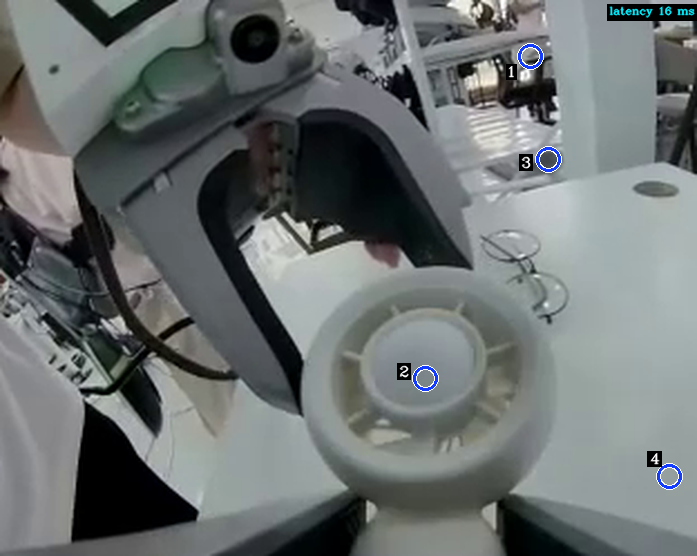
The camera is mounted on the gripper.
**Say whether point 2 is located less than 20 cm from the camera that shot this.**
Yes.

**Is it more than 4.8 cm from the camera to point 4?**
Yes.

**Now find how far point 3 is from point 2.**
Approximately 133.4 cm.

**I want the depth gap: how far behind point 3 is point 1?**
Approximately 83.8 cm.

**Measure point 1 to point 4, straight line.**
Approximately 269.8 cm.

